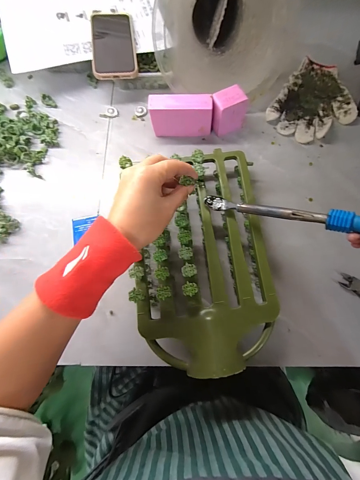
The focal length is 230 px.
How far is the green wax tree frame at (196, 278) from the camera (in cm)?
35.5
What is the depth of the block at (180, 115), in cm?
41.9
